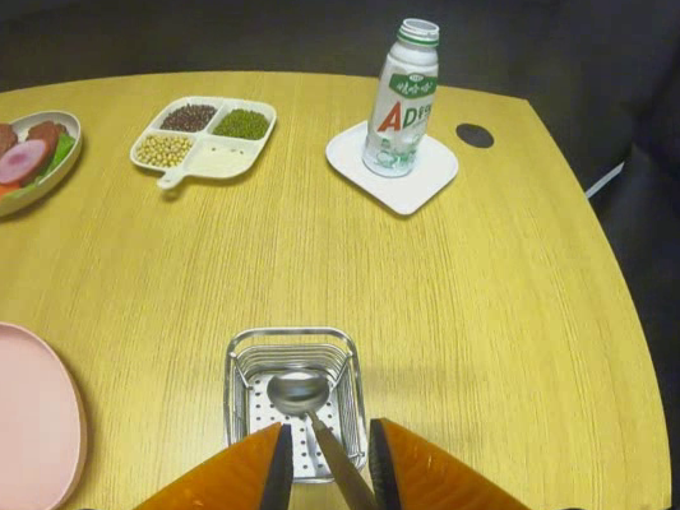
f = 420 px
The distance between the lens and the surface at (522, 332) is 35.5 cm.
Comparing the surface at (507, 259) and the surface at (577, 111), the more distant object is the surface at (577, 111).
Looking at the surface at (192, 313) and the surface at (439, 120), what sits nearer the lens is the surface at (192, 313).
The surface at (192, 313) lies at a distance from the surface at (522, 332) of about 29.8 cm.
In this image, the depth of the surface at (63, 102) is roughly 55.2 cm.
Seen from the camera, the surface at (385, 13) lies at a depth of 51.6 cm.
